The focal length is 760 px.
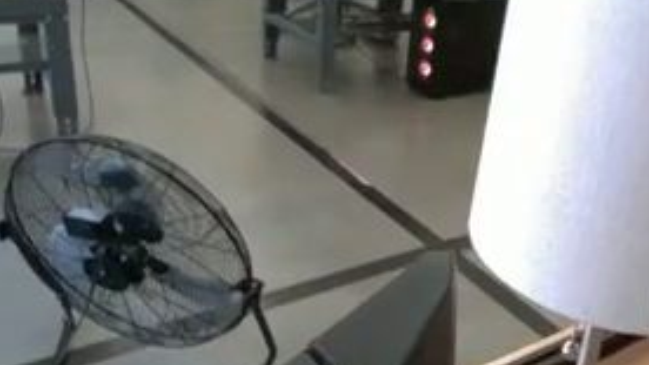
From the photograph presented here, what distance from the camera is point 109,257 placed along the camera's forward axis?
5.647ft

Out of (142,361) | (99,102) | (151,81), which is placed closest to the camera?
(142,361)

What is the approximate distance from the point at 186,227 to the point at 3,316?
2.304 feet

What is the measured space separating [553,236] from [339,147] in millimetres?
2900

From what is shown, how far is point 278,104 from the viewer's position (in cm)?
365.0

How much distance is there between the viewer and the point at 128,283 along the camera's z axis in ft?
5.753

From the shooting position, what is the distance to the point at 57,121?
3287 mm

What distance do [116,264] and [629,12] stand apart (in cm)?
157.3

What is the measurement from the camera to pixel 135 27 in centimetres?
466.4

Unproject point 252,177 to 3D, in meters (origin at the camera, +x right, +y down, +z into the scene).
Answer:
(-0.245, -0.018, 2.919)

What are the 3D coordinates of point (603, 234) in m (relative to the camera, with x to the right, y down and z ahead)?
(0.118, 0.022, 0.309)

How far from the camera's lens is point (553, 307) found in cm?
33.2

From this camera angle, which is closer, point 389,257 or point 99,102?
point 389,257

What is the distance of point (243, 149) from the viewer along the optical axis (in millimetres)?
3170

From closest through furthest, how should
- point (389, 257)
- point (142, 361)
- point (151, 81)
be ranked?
1. point (142, 361)
2. point (389, 257)
3. point (151, 81)

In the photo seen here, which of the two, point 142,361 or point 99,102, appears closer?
point 142,361

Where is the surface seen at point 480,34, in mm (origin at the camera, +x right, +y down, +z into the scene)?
(783, -743, 3735)

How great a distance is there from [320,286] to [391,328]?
2218 millimetres

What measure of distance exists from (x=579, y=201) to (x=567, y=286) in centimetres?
4.1

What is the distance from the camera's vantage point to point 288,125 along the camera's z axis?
3410 millimetres

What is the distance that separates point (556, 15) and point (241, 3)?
16.826 ft

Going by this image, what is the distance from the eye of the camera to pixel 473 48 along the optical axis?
12.328 ft
